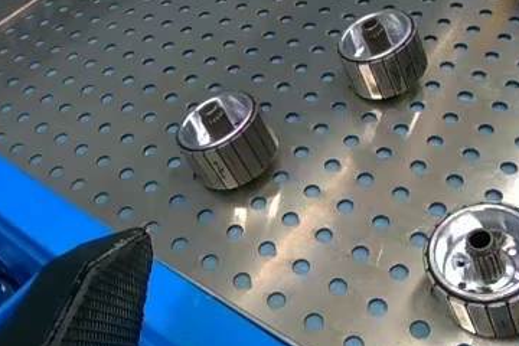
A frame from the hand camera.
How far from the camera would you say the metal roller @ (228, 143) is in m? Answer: 0.233 meters or so.
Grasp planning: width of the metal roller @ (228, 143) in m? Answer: Approximately 0.036 meters.
